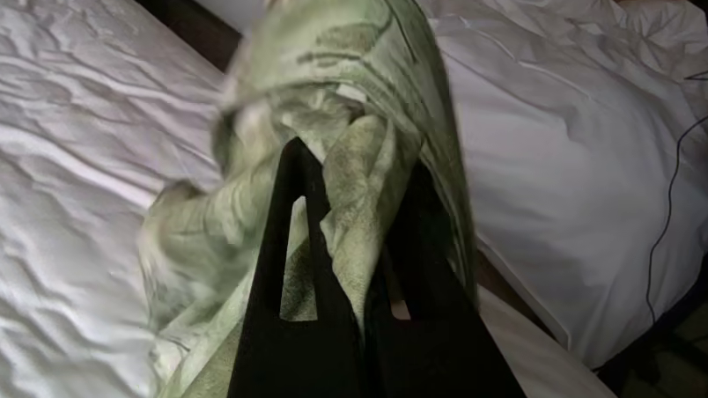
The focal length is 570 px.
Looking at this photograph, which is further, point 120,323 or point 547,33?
point 547,33

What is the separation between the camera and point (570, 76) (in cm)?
126.0

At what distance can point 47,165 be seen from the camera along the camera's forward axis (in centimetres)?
58.5

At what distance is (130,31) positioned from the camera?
854mm

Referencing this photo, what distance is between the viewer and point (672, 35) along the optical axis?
163.5 centimetres

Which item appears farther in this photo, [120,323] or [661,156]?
[661,156]

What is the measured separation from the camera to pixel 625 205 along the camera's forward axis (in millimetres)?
1128

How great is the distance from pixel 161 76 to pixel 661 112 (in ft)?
3.19

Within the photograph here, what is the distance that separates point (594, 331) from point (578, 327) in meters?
0.03

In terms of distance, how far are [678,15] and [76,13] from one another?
1544 mm

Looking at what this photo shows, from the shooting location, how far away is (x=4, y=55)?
69.8 cm

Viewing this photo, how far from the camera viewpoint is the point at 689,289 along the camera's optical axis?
1233mm

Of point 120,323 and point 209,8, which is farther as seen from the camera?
point 209,8

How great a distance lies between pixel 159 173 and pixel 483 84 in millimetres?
798

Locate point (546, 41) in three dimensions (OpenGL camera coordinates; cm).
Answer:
(44.8, 37.4, -139.6)

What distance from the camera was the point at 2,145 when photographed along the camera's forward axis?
0.58 metres

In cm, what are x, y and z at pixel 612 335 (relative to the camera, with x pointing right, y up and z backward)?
(50.9, -27.3, -122.2)

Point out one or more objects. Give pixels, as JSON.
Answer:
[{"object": "shirt", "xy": [334, 53]}]
